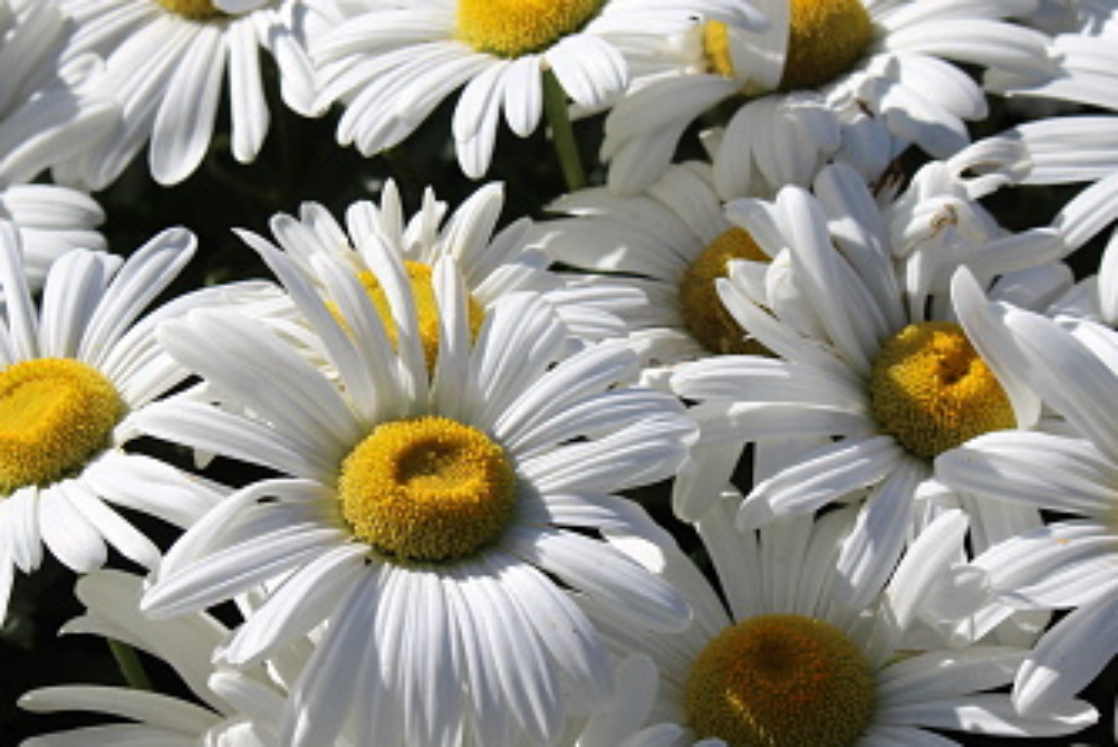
Say how far the yellow disc floret near (781, 691) is from the point at (925, 353). In meters, please. Just the number.
0.056
I need to know: is the daisy flower near (420, 514) over 0.2 metres from the camera? Return a boolean.
true
Can you tell if the yellow disc floret near (781, 691) is more than 0.2 metres away from the camera? Return a boolean.
true
depth from camera for the point at (5, 370)
In meters, please. Just the number.
0.462
How far is the green stem near (564, 132) from where the picture was taken? In meters, please. Just the number.
0.509
How far from the camera would you say the point at (71, 500) is? In meters, please. Just the number.
0.441
